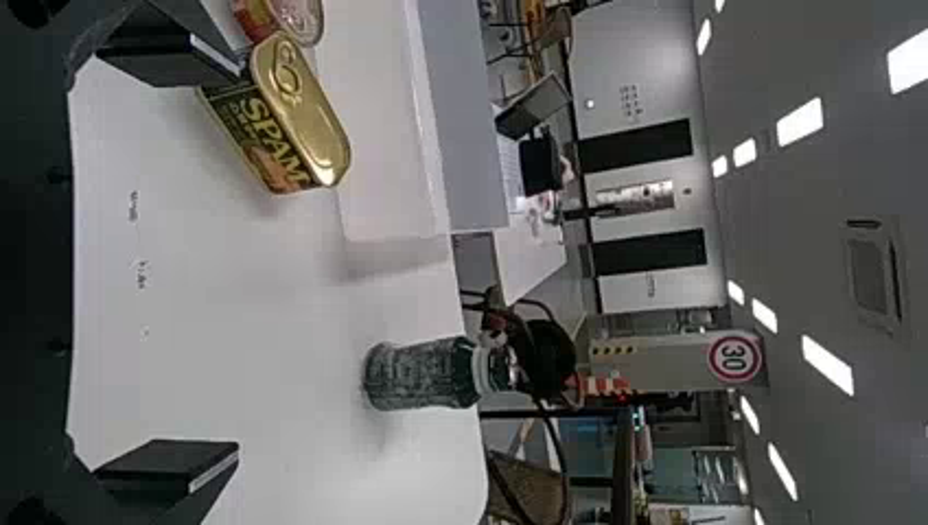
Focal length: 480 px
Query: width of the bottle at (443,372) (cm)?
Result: 5.5 cm.
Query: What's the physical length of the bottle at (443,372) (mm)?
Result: 135 mm.
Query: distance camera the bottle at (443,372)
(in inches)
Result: 16.1 in.
